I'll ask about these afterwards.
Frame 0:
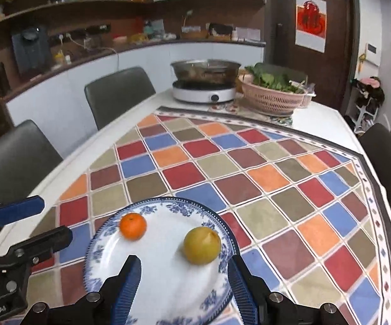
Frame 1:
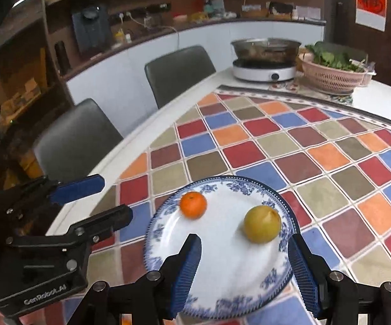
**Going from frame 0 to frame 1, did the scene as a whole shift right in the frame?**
yes

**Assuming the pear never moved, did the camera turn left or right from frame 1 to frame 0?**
right

